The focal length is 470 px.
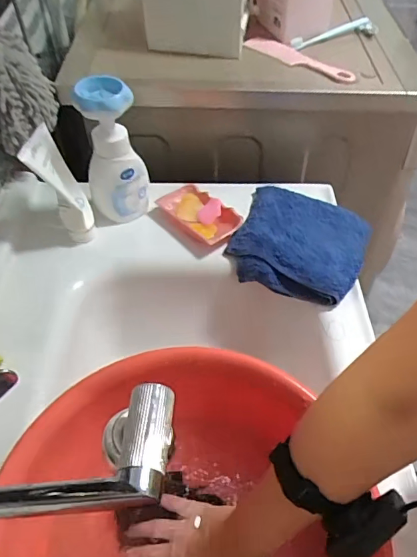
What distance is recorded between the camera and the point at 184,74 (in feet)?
2.508

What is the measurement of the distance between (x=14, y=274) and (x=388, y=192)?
663 mm

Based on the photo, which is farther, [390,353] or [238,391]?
[238,391]

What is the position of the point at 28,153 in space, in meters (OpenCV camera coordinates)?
(-0.212, -0.147, 0.587)

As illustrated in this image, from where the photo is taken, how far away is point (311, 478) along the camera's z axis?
0.347 metres

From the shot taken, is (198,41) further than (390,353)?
Yes

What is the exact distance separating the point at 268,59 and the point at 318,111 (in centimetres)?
13.2

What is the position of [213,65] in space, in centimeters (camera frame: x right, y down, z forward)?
(1.0, -34.4, 79.3)

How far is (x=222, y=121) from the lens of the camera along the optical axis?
2.546 ft

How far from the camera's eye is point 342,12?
39.10 inches

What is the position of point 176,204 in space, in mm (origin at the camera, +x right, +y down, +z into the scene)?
(-48, -111, 730)

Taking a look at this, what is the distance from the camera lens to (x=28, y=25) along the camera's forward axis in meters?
0.888

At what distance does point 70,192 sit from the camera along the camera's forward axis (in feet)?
2.130

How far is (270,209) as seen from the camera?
2.302 feet

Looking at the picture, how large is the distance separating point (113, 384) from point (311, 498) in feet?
0.732

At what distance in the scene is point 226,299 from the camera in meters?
0.694

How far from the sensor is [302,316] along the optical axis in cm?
72.2

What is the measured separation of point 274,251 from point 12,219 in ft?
1.201

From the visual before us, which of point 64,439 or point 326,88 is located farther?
point 326,88

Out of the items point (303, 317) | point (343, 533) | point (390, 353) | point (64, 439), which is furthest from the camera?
point (303, 317)

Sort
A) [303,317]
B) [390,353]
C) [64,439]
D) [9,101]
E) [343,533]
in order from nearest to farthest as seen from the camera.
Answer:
[390,353] < [343,533] < [64,439] < [9,101] < [303,317]

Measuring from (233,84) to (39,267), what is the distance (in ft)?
1.336

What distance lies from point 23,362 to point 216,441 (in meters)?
0.312
